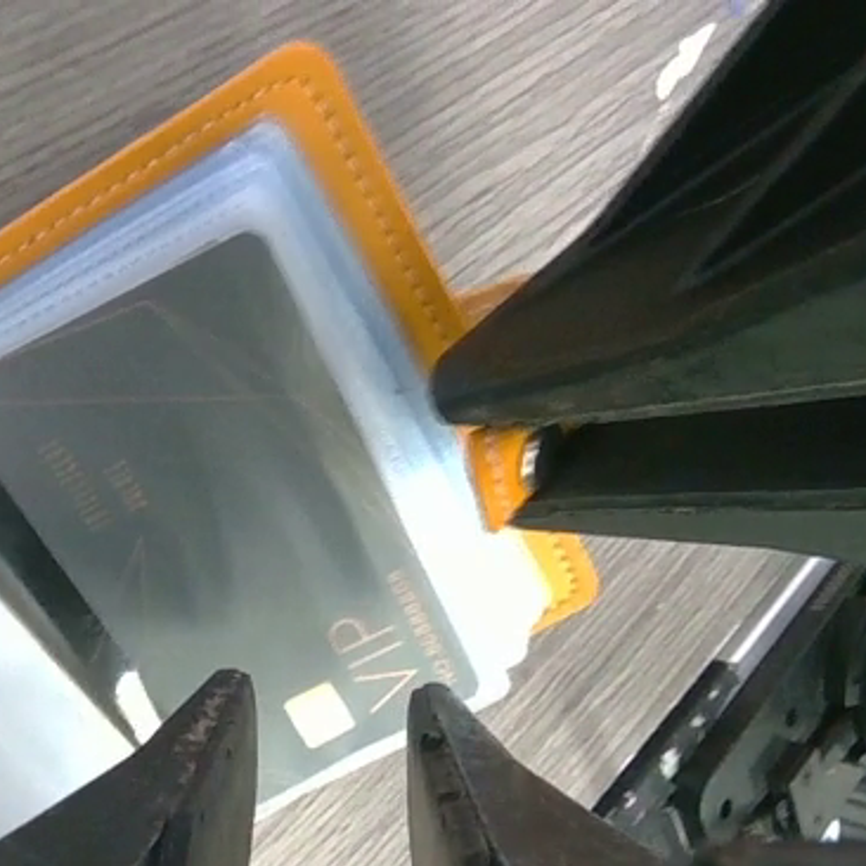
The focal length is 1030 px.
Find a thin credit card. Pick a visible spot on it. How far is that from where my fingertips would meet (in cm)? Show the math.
Where the fingertips would meet: at (325, 697), depth: about 14.9 cm
Thin credit card: at (157, 427), depth: about 13.9 cm
Ahead = object depth - fingertip depth = 13.9 - 14.9 = -1.0 cm
Right of the fingertips: about -2.3 cm
Down from the fingertips: about -3.8 cm
Total distance = sqrt(ahead^2 + right^2 + down^2) = sqrt((-1.0)^2 + (-2.3)^2 + (-3.8)^2) = 4.6 cm
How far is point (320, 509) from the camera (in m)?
0.149
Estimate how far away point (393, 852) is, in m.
0.222
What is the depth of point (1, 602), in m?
0.147
